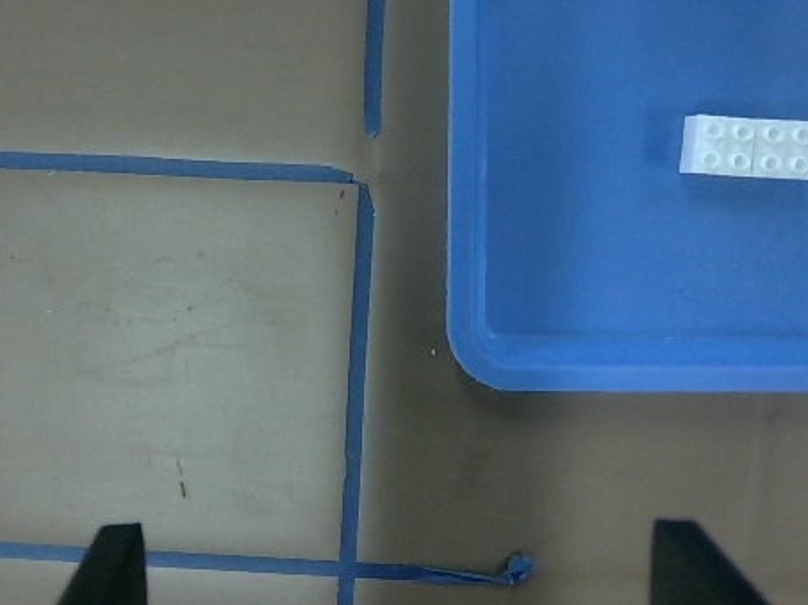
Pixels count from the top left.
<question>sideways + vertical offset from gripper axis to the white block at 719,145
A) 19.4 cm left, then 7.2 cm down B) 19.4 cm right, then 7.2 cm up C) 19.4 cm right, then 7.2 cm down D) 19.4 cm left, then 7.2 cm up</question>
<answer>B</answer>
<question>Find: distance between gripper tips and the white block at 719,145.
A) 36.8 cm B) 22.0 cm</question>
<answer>A</answer>
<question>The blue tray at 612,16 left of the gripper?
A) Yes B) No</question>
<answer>B</answer>
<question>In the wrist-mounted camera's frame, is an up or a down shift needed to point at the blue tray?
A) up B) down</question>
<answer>A</answer>
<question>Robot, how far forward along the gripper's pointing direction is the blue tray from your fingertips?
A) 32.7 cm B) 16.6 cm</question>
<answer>A</answer>
